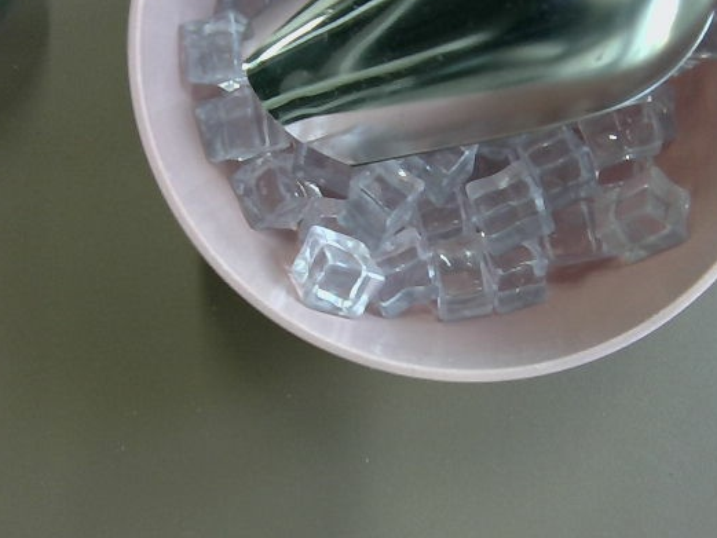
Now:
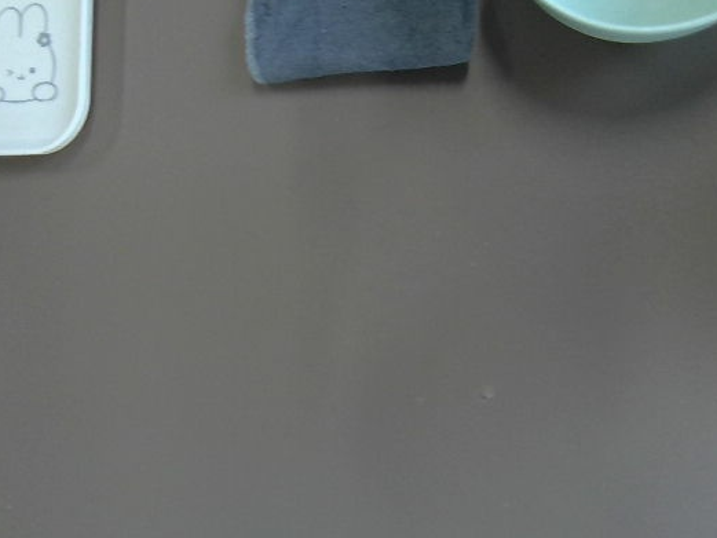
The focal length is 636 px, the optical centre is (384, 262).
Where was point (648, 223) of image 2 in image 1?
out of view
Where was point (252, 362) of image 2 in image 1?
out of view
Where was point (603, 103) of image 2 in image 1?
out of view
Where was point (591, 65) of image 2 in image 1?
out of view
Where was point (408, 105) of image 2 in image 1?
out of view
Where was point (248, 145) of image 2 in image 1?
out of view
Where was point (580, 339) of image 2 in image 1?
out of view
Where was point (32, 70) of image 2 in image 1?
out of view
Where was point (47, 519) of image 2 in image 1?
out of view
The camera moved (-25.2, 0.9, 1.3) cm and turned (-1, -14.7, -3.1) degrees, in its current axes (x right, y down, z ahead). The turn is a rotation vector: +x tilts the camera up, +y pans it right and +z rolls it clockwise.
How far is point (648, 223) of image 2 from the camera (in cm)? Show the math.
Match in image 1: out of view, so can't triangulate
Estimated depth ≈ 30.9 cm
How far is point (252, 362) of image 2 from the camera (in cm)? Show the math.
Match in image 1: out of view, so can't triangulate
Estimated depth ≈ 35.4 cm
